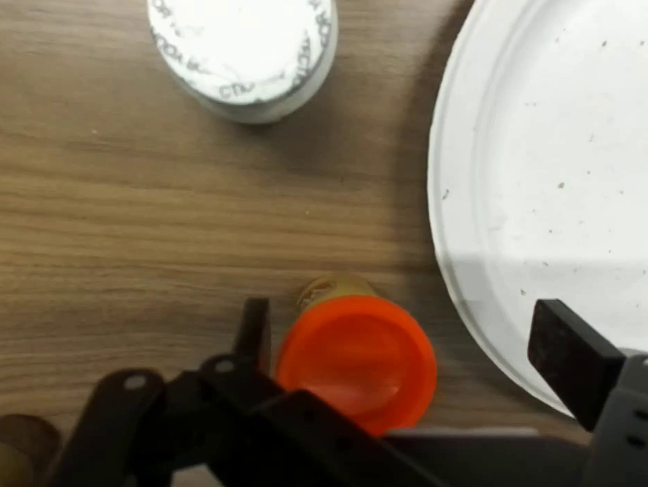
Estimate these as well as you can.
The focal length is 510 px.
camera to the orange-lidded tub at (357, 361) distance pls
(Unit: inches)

6.2

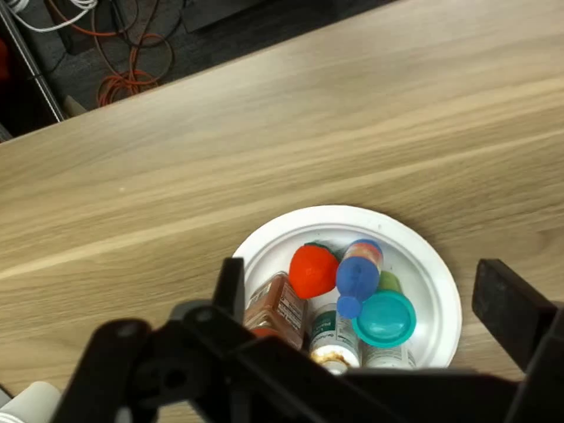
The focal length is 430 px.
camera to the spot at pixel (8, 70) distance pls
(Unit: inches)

55.6

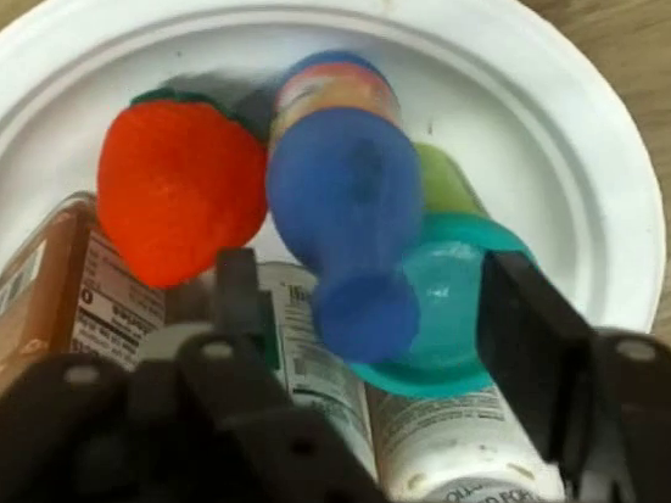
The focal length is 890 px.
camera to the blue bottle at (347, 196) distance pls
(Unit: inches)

6.5

